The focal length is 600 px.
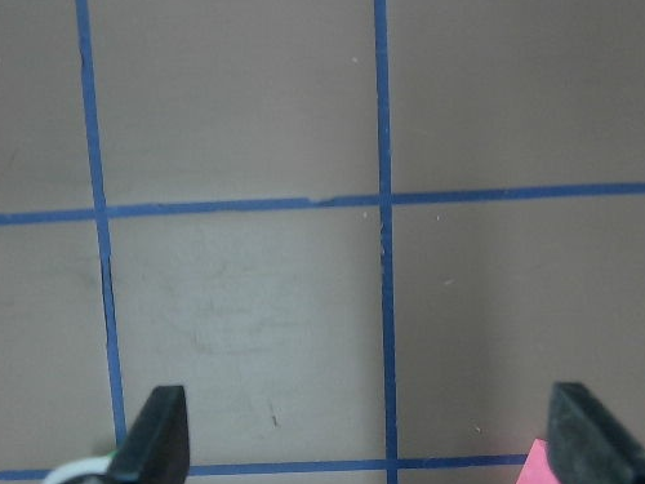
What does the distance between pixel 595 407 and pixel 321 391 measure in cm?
41.2

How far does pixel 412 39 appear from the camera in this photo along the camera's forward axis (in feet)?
1.593

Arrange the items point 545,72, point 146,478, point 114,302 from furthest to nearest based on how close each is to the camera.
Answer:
point 114,302 > point 545,72 > point 146,478

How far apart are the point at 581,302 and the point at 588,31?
0.724ft

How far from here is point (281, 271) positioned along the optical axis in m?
0.511

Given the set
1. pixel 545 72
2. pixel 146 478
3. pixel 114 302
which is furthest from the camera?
pixel 114 302

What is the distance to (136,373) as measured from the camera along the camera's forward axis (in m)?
0.525

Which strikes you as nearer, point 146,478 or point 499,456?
point 146,478

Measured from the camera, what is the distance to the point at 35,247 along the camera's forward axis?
0.513m

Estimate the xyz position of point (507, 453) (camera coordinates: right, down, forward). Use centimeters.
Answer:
(16.3, 18.6, 52.7)

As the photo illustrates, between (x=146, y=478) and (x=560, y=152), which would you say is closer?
(x=146, y=478)

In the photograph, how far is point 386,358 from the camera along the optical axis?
51.9 cm

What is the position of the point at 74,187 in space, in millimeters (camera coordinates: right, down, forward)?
(-208, -45, 506)

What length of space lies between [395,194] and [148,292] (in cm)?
22.5

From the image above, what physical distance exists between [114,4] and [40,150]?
0.134m

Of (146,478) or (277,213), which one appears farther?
(277,213)

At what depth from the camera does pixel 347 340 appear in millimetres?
518

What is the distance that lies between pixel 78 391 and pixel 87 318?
67 mm

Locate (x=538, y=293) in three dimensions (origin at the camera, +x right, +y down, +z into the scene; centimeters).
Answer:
(18.3, 4.4, 50.9)

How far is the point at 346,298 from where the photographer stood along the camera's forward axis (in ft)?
1.683

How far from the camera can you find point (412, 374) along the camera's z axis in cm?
52.0

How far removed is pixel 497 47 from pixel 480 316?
0.727 ft

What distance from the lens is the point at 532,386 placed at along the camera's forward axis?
0.519 m
